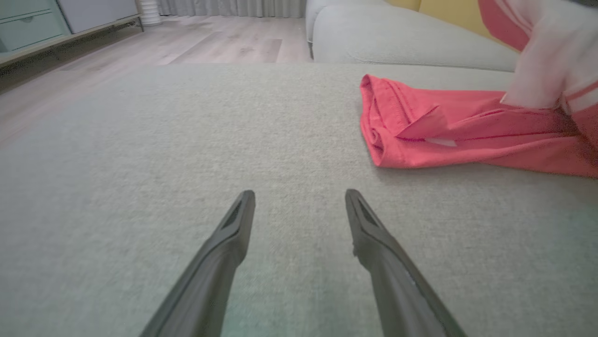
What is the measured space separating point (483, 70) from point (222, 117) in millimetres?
408

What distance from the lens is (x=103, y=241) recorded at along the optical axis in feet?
0.442

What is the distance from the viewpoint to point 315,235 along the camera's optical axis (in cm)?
13.8

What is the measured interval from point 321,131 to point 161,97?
19.7 cm

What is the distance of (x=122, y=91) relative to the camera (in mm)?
288

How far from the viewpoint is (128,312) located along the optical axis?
0.368ft

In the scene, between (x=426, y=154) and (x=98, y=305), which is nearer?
(x=98, y=305)

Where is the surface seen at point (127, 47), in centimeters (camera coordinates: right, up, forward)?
(-143.2, 110.8, 183.4)

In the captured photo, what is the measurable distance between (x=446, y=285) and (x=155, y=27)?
333.9cm

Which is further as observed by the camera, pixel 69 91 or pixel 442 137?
pixel 69 91

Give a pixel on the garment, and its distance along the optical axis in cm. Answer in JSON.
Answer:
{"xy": [420, 122], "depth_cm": 17.0}

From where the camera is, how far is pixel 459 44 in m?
0.590

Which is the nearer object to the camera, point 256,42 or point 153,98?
point 153,98

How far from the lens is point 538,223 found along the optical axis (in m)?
0.144

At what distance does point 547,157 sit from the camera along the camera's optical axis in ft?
0.550

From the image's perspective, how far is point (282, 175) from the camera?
0.555 feet

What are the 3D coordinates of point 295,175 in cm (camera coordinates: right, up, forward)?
(-0.3, 0.3, 16.9)

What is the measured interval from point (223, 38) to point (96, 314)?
2.470 m
